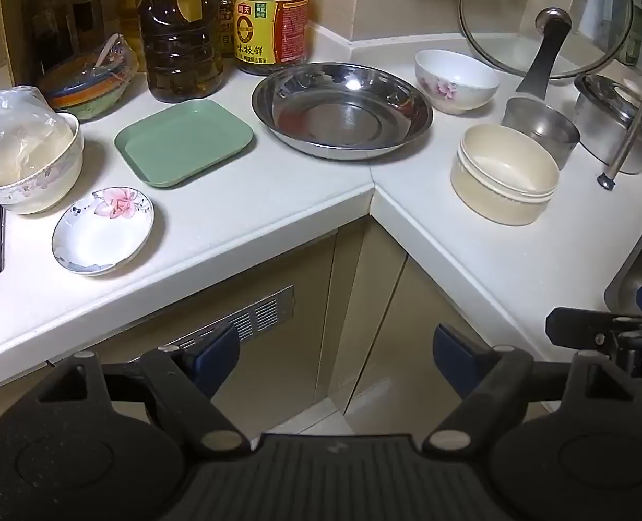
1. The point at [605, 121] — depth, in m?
Around 0.419 metres.
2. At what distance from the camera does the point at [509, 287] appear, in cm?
Estimated at 31.4 centimetres.
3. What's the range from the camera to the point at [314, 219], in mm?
Estimated at 363 millimetres.
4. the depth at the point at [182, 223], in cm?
Somewhere near 33.7 centimetres.
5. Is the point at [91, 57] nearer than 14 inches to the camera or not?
no
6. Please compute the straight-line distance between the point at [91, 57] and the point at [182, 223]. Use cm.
36.1 centimetres or so.
